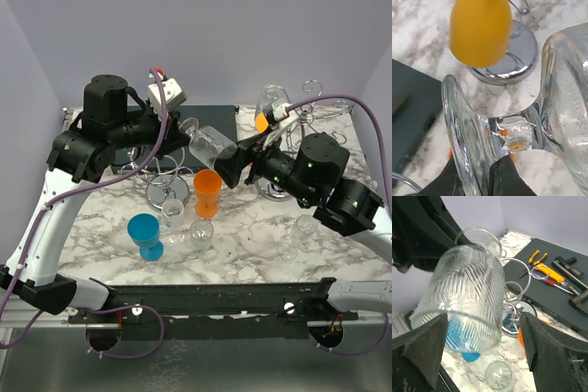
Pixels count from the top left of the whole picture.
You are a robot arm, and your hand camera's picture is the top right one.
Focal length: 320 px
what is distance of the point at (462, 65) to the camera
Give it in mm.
The point at (462, 65) sits about 639 millimetres away.

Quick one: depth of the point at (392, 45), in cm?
That's 66.2 centimetres.

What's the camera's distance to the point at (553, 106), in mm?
Roughly 113 millimetres from the viewpoint.

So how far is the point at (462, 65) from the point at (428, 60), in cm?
Around 7.0 centimetres.

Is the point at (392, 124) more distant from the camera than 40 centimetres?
yes

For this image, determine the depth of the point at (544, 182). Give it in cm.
53.7 centimetres or so.

